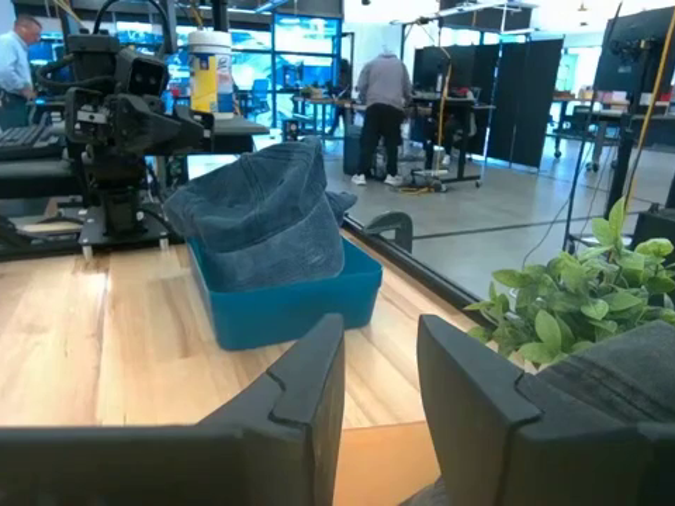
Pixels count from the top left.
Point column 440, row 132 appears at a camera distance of four hundred four centimetres.
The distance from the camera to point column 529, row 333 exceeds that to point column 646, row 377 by fourteen centimetres.
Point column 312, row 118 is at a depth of four hundred thirty-four centimetres.
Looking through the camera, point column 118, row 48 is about fifty-seven centimetres away.
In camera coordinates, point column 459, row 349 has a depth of eight centimetres.
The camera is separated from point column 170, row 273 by sixty-two centimetres.
